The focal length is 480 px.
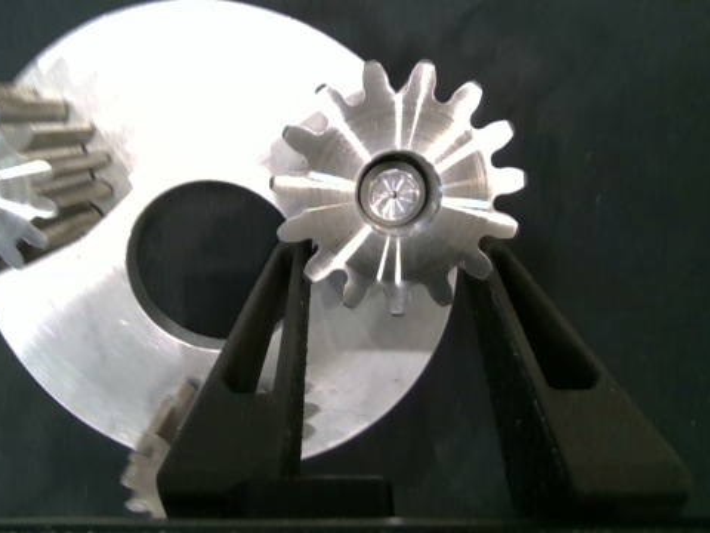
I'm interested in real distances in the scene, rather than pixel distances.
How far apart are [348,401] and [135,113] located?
0.099 meters

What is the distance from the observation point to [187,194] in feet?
0.430

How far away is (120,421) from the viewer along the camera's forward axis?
142 mm

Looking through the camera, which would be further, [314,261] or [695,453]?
[695,453]

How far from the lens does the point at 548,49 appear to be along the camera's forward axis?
0.400 feet

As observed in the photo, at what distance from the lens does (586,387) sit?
8.0 cm

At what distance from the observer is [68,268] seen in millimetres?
127

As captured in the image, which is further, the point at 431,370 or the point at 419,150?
the point at 431,370

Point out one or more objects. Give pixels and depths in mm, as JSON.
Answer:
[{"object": "smaller gear", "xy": [397, 193], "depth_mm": 97}, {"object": "white round plate", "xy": [203, 89], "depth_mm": 115}]

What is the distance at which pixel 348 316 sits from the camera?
0.456 ft

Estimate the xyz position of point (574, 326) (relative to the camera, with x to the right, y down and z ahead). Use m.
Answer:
(0.066, 0.018, 0.147)

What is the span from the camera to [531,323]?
9.2 centimetres

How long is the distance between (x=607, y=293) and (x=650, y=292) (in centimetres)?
1.3

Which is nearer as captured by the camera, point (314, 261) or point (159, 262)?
point (314, 261)

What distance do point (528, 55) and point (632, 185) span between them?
4.6cm

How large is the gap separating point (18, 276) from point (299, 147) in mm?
91

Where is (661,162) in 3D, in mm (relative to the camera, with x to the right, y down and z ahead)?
(83, -28, 132)

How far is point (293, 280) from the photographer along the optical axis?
0.321ft
